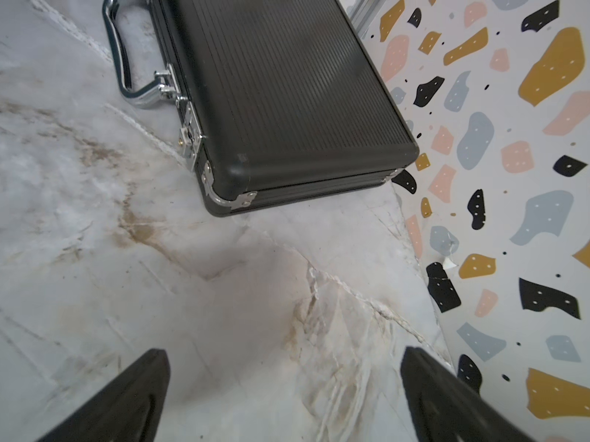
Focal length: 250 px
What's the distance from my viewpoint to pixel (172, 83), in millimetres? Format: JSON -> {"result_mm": 177}
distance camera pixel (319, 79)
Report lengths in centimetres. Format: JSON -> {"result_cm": 20.8}
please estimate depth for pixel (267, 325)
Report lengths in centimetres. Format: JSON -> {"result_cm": 17.9}
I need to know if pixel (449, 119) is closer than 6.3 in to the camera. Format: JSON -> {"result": false}
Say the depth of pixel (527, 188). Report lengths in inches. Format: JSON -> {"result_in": 10.2}
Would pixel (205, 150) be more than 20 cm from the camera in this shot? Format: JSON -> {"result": false}
